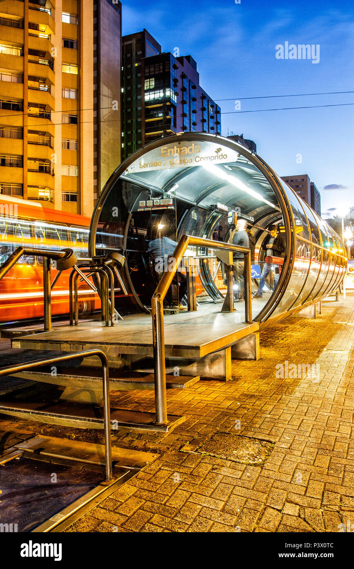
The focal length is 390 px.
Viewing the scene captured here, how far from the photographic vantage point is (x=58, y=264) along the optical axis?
508cm

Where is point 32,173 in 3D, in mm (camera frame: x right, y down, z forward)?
(-13705, -10487, 36656)

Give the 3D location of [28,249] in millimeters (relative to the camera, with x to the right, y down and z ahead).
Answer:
(-1739, -404, 4523)

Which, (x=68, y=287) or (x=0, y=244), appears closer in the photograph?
(x=0, y=244)

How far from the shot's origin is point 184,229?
32.4 feet

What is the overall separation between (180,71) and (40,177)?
49203mm

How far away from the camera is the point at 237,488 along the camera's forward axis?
2.62 meters

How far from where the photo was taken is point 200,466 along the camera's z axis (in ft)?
9.62

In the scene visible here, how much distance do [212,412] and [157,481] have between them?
4.94 ft

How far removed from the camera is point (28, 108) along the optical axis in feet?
121

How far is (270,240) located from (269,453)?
1487 cm

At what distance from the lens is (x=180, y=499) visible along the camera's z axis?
8.14ft

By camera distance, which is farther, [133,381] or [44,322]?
[44,322]

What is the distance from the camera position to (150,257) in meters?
8.60

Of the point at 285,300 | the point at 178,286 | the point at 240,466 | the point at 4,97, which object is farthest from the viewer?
the point at 4,97

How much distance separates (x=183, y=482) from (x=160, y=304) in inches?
53.4

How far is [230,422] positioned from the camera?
3.83m

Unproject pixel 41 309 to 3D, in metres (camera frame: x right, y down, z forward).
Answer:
(-3.78, 0.69, 10.82)

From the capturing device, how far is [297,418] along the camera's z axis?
3881mm

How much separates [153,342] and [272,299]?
3.51 m

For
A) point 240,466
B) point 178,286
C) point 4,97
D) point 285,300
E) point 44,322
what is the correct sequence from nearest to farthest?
1. point 240,466
2. point 44,322
3. point 285,300
4. point 178,286
5. point 4,97

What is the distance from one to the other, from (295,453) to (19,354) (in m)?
5.78

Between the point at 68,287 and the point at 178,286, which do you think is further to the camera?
the point at 68,287
